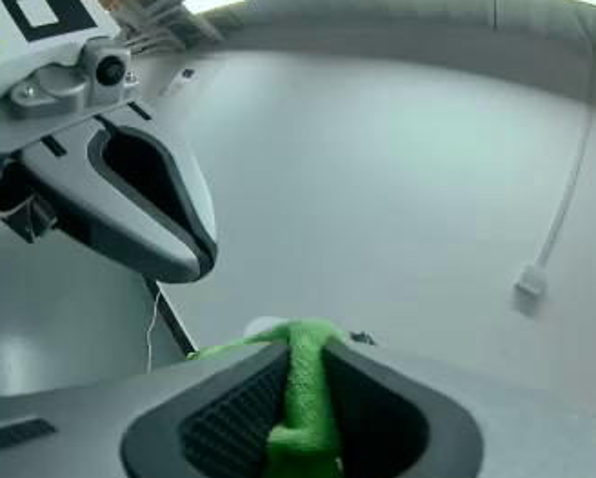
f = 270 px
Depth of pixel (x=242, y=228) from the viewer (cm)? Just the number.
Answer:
165.1
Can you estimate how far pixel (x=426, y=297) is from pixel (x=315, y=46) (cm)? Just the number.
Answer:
194.9
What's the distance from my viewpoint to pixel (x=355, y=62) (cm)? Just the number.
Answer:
154.3
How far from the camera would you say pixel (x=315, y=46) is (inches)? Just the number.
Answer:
71.7
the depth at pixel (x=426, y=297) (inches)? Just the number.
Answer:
39.6
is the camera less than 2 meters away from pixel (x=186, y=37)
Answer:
no
